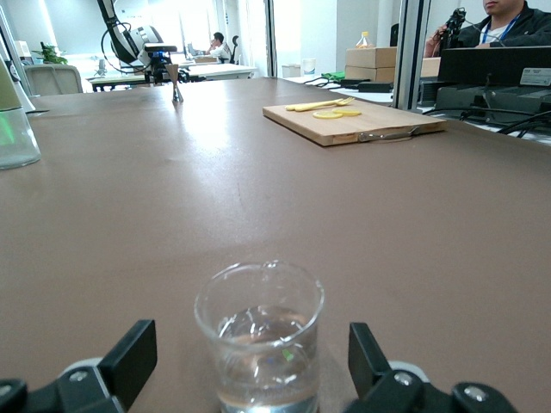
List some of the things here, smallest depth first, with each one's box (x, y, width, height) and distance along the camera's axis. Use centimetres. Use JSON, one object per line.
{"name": "clear glass cup", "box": [195, 261, 130, 152], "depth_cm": 19.2}
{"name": "clear glass cup", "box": [0, 108, 40, 62], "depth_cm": 50.6}
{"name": "wooden cutting board", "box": [263, 100, 184, 46], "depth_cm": 61.4}
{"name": "yellow lemon slice", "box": [313, 111, 30, 8], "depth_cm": 65.0}
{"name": "yellow lemon slice", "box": [332, 108, 30, 8], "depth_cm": 65.1}
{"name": "yellow fork", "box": [285, 97, 70, 15], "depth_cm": 72.3}
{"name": "cardboard box", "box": [345, 47, 52, 22], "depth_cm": 120.5}
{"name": "cardboard box", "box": [345, 65, 50, 17], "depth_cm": 140.8}
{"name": "clear plastic bottle", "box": [356, 31, 19, 17], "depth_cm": 167.4}
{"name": "gray mesh chair", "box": [23, 64, 60, 32], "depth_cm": 226.8}

